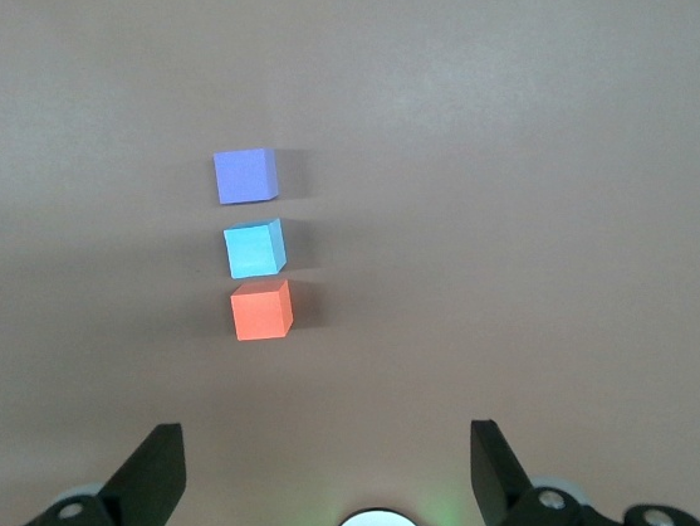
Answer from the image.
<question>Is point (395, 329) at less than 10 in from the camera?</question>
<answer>No.</answer>
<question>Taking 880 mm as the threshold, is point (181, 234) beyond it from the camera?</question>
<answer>No.</answer>
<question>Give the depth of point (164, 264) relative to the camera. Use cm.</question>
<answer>About 66.6 cm.</answer>
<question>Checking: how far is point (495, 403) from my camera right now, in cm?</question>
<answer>About 68.4 cm.</answer>
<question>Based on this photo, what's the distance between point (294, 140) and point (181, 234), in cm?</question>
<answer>About 19.9 cm.</answer>
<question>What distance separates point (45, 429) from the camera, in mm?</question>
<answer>About 742 mm.</answer>
